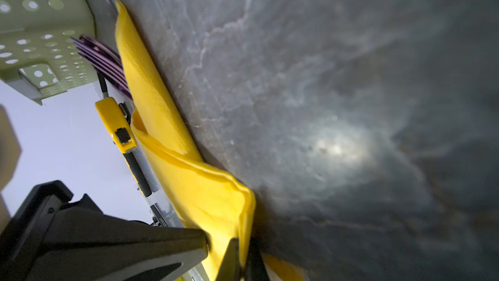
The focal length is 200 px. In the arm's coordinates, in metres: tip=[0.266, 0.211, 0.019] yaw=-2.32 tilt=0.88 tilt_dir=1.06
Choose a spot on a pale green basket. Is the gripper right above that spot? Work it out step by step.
Pale green basket: at (19, 10)
Where the gripper would land: (248, 240)
Offset right in the picture ≈ -0.202 m
Offset up in the picture ≈ 0.072 m
Picture right, in the arm's axes = (cos(yaw), sin(yaw)) = (cos(-2.32), sin(-2.32)) = (-0.681, -0.732)
Picture up, in the arm's axes = (-sin(yaw), cos(yaw)) = (0.732, -0.681)
Move = offset right * picture right + offset up * picture up = -0.202 * (-0.681, -0.732) + 0.072 * (0.732, -0.681) = (0.190, 0.099) m
Goal = tip + move = (0.266, 0.211) + (0.190, 0.099) = (0.456, 0.310) m
Length of the move = sqrt(0.190^2 + 0.099^2) = 0.214 m
Lined up (within 0.02 m)? 0.214 >= 0.02, so no
